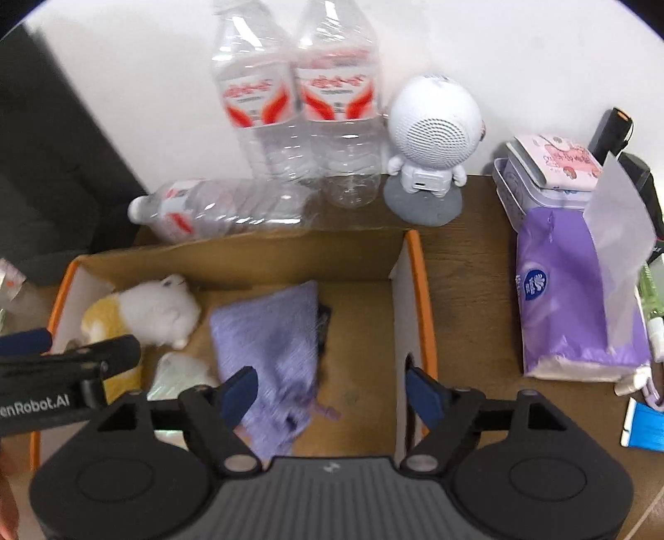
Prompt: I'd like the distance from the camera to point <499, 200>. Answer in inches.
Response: 11.4 inches

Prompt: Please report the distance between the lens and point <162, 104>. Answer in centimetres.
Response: 23.2 centimetres

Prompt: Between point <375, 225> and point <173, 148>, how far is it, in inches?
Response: 9.6 inches

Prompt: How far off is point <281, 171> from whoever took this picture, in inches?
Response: 10.5 inches

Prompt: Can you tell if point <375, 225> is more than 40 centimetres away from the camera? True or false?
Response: false

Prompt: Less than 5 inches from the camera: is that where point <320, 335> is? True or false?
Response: false

